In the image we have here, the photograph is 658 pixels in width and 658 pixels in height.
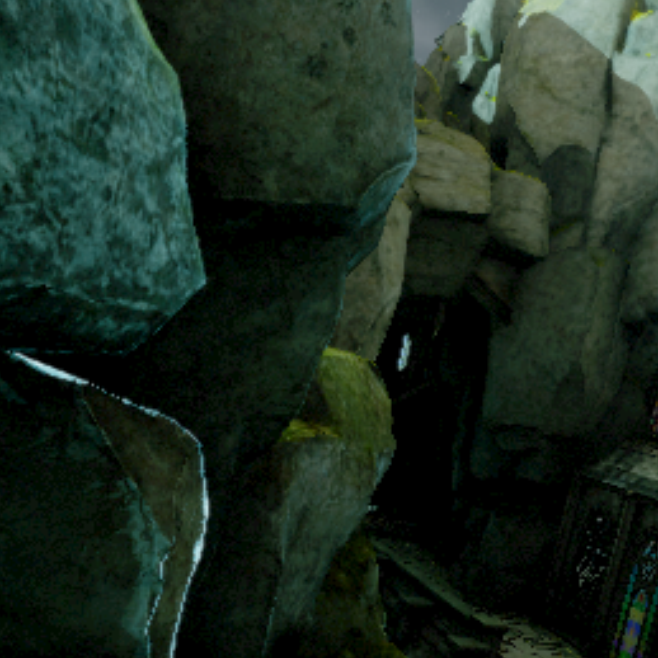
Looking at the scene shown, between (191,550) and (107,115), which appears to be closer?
(107,115)

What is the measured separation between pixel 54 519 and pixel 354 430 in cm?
528

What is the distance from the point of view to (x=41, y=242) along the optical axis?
4.15m

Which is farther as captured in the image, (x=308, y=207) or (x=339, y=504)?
(x=339, y=504)

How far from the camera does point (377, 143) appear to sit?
7381 mm

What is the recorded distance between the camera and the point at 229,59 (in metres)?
6.33

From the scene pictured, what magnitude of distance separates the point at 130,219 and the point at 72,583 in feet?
9.42

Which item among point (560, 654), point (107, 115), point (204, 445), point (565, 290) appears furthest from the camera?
point (565, 290)

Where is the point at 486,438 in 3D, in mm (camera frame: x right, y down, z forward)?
(5871, 4059, 29795)

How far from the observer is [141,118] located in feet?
15.7

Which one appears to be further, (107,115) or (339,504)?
(339,504)

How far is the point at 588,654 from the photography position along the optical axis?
24378 mm

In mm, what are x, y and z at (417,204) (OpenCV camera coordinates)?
(2842, -3576, 26096)

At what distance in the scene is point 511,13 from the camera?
40054 mm

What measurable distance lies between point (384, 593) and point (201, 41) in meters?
27.2

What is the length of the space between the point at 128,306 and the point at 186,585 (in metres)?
3.26

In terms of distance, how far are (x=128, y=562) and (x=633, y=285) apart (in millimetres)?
24201

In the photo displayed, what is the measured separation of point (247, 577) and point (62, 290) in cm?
540

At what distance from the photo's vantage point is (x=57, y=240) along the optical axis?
4252 mm

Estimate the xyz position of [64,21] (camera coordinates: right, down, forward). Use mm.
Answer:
(-1074, -1238, 4124)

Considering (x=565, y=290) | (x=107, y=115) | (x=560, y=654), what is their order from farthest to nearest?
(x=565, y=290)
(x=560, y=654)
(x=107, y=115)

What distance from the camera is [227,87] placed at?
6.39 meters

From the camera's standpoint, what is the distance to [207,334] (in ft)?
24.6
